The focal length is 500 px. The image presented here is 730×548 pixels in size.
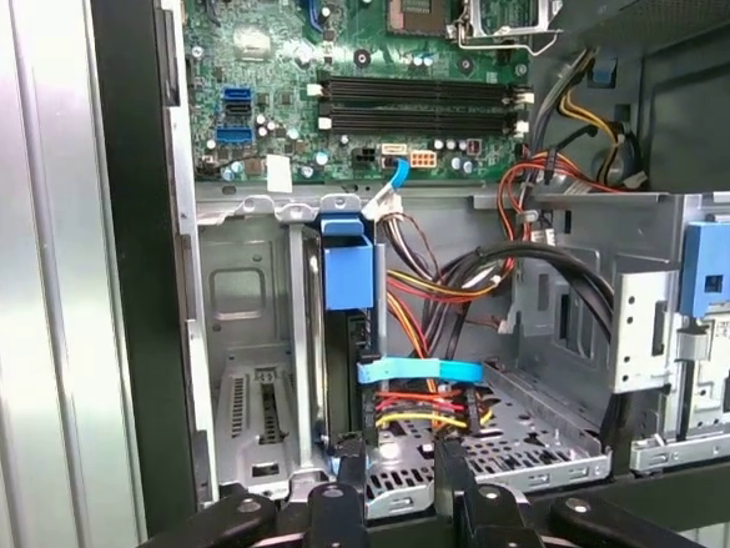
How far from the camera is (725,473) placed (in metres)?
0.256

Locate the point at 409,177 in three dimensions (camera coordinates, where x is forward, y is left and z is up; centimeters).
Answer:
(35.6, -3.2, 6.9)

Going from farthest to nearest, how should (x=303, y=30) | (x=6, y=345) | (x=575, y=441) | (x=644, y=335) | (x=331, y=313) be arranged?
1. (x=303, y=30)
2. (x=575, y=441)
3. (x=644, y=335)
4. (x=331, y=313)
5. (x=6, y=345)

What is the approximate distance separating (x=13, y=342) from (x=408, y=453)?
179mm

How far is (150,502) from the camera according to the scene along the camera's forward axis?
0.612 feet

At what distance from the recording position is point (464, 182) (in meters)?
0.376

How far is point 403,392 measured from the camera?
22.4 centimetres

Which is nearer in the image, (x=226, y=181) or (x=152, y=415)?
(x=152, y=415)

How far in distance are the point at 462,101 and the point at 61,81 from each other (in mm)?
261

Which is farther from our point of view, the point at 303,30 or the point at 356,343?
the point at 303,30

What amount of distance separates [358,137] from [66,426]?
246 mm

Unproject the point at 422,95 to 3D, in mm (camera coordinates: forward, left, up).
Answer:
(343, -40, 124)

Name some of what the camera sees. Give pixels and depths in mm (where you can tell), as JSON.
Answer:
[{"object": "motherboard", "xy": [363, 65], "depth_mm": 337}, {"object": "thin blue cable", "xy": [418, 372]}, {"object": "disk", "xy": [343, 340], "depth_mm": 218}]

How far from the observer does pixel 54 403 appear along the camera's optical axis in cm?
17.2

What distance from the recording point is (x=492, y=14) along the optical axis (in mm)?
352

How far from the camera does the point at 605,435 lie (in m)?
0.268

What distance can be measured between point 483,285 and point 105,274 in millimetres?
237

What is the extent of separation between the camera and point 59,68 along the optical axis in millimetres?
159
